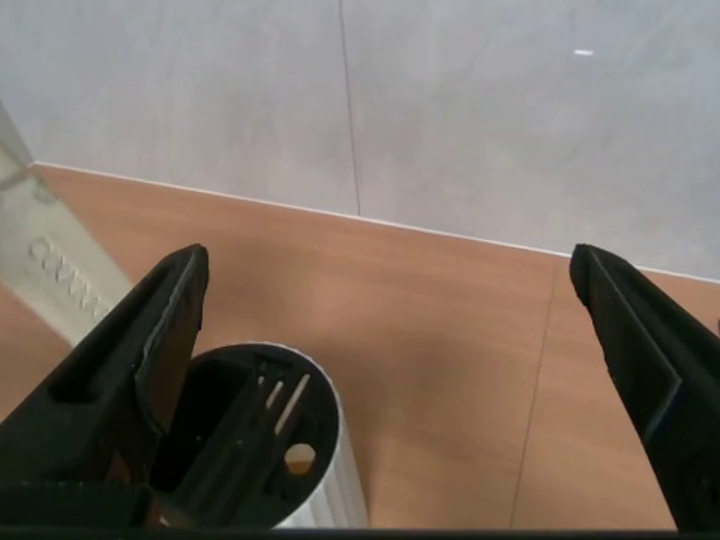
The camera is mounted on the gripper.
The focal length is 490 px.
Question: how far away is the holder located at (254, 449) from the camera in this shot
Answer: Around 30.6 cm

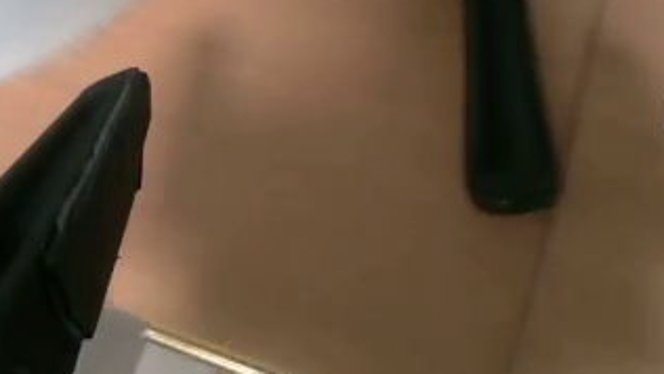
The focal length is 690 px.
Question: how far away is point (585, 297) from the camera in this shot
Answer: Around 17.4 cm

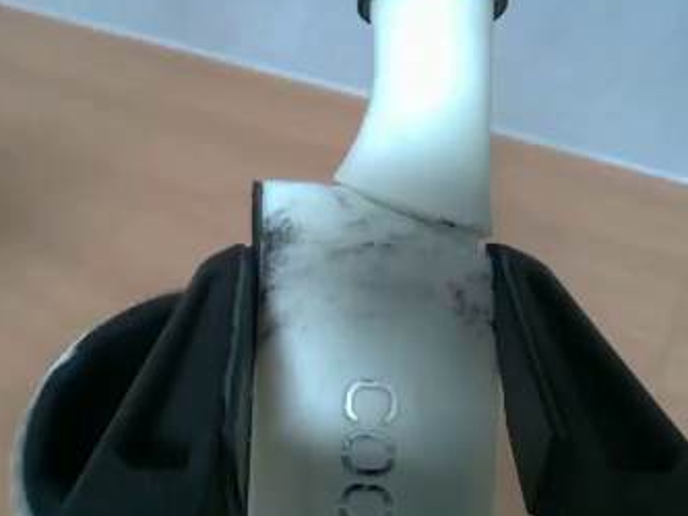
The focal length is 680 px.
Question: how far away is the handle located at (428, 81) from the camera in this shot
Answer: Around 13.0 cm

